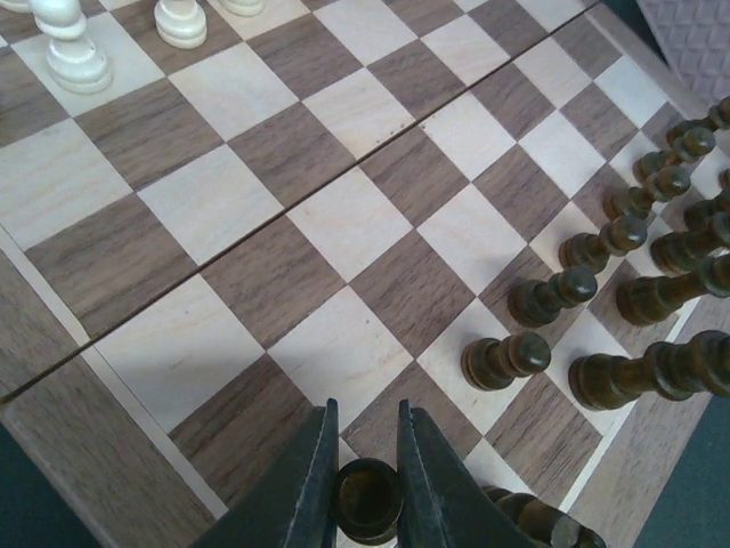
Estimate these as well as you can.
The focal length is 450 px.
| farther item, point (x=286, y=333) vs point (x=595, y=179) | Point (x=595, y=179) |
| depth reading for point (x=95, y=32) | 5 in |
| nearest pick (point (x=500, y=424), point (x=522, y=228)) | Point (x=500, y=424) |
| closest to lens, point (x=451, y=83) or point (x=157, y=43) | Point (x=157, y=43) |
